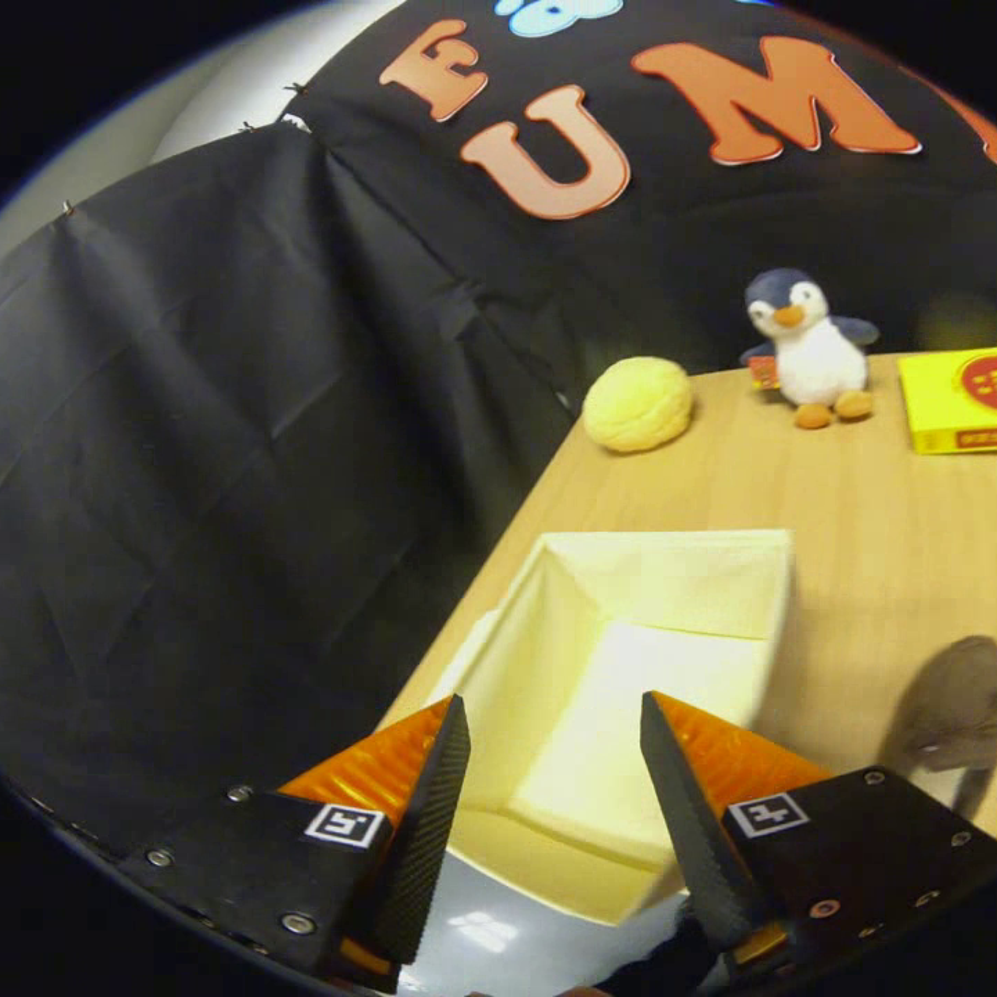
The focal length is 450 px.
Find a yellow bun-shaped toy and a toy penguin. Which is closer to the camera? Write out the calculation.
Yellow bun-shaped toy: pixel (637, 399), depth ~ 58.3 cm
Toy penguin: pixel (823, 364), depth ~ 44.9 cm
Comparison: 44.9 < 58.3
Closer to the camera: toy penguin
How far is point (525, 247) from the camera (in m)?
0.80
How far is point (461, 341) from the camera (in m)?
0.98
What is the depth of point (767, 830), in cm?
5.8
